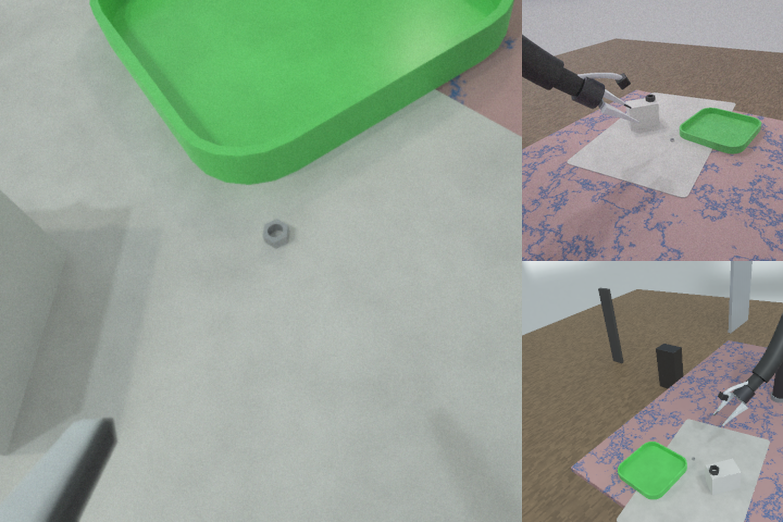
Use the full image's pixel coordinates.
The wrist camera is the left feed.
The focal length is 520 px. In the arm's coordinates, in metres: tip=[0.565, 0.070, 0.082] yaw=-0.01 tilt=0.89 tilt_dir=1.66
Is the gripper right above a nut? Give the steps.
Nut: pixel (274, 227)
Where the gripper would land if it went straight down: (361, 496)
Offset right in the image ≈ -0.039 m
Offset up in the image ≈ 0.132 m
Image right, in the arm's axes = (cos(yaw), sin(yaw)) = (cos(-0.01), sin(-0.01)) = (1.000, -0.010)
Image up, in the arm's axes = (-sin(yaw), cos(yaw)) = (0.010, 1.000)
Move = offset right · image right + offset up · image up = -0.039 · (1.000, -0.010) + 0.132 · (0.010, 1.000) = (-0.038, 0.132) m
Goal = tip + move = (0.565, 0.070) + (-0.038, 0.132) = (0.527, 0.202) m
Length of the move = √((-0.038)² + 0.132²) = 0.137 m
Lined up (within 0.02 m)? 0.137 ≥ 0.02, so no
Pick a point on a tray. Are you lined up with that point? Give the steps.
Tray: pixel (290, 70)
Where the gripper would land if it went straight down: (361, 496)
Offset right in the image ≈ -0.033 m
Offset up in the image ≈ 0.252 m
Image right, in the arm's axes = (cos(yaw), sin(yaw)) = (cos(-0.01), sin(-0.01)) = (1.000, -0.010)
Image up, in the arm's axes = (-sin(yaw), cos(yaw)) = (0.010, 1.000)
Move = offset right · image right + offset up · image up = -0.033 · (1.000, -0.010) + 0.252 · (0.010, 1.000) = (-0.030, 0.252) m
Goal = tip + move = (0.565, 0.070) + (-0.030, 0.252) = (0.535, 0.322) m
Length of the move = √((-0.030)² + 0.252²) = 0.254 m
Lined up (within 0.02 m)? 0.254 ≥ 0.02, so no
